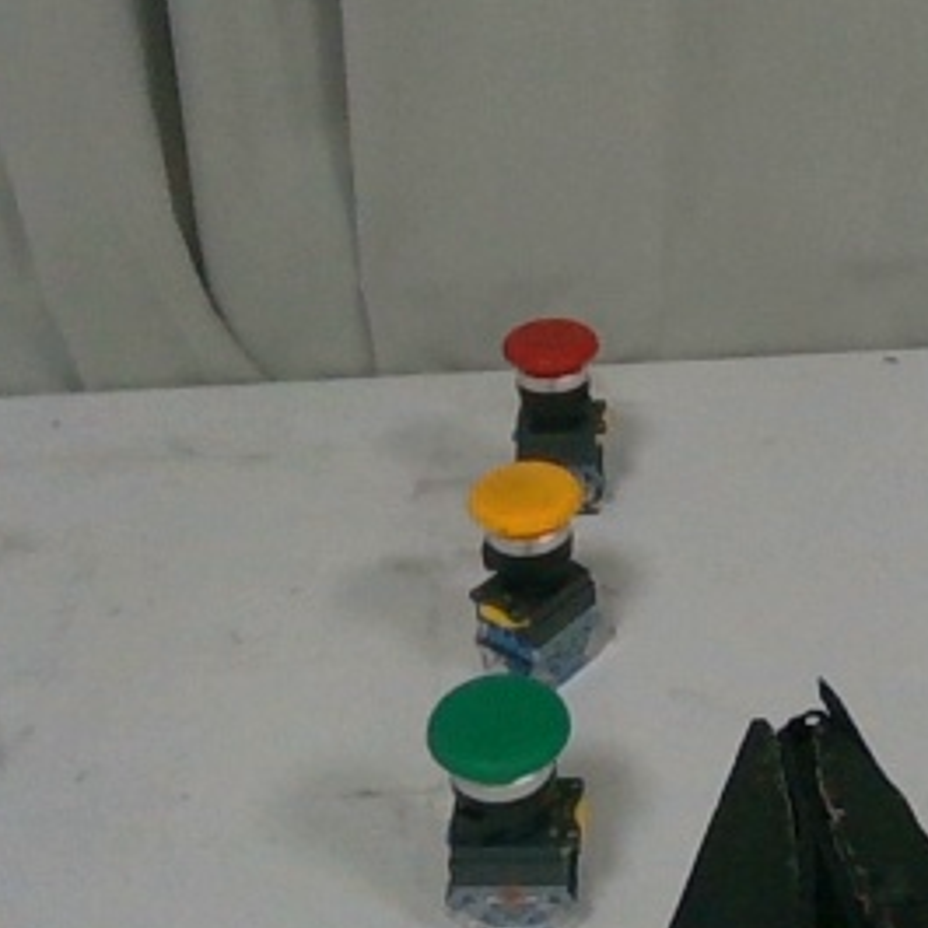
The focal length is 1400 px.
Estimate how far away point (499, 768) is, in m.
0.356
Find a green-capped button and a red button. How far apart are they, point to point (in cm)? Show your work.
Green-capped button: pixel (502, 723), depth ≈ 36.8 cm
Red button: pixel (548, 348), depth ≈ 54.8 cm
Difference across the image ≈ 11.0 cm
Depth difference = 54.8 − 36.8 = 18.0 cm
Distance = √(difference across the image² + depth difference²) = √(11.0² + 18.0²) = 21.1 cm
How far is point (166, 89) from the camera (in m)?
0.581
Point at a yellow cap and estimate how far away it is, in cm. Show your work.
Location: (527, 502)
Edges: (471, 500), (579, 500)
Apparent size = 579 − 471 = 108 px
Physical size ≈ 3.6 cm
Distance = focal length × physical size ÷ apparent size = 1400 × 3.6 ÷ 108 = 46.7 cm
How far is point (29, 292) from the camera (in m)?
0.634
